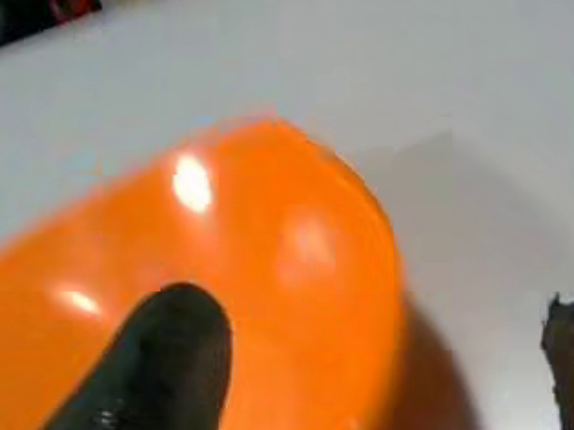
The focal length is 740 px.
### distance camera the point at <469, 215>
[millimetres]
~288 millimetres.

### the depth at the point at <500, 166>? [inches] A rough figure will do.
~12 inches.

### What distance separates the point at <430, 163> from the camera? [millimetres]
~321 millimetres.

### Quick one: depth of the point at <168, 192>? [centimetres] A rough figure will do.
~29 centimetres.

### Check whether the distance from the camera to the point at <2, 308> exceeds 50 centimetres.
No.

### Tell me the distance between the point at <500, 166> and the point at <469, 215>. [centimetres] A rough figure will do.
~3 centimetres.

